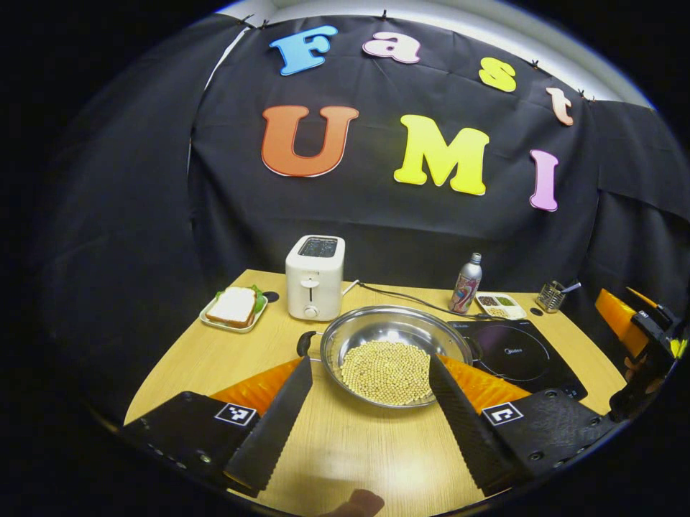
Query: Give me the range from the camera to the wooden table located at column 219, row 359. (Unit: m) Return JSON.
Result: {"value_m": 0.332}
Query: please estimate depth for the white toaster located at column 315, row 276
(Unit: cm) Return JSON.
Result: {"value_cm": 44.2}
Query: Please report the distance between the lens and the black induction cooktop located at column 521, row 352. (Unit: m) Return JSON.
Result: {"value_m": 0.318}
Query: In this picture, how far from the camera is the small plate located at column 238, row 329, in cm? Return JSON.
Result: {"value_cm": 40.0}
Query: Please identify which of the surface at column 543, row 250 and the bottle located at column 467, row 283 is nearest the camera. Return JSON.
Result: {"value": "bottle located at column 467, row 283"}
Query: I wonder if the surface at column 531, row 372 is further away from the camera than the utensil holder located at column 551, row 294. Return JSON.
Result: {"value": false}
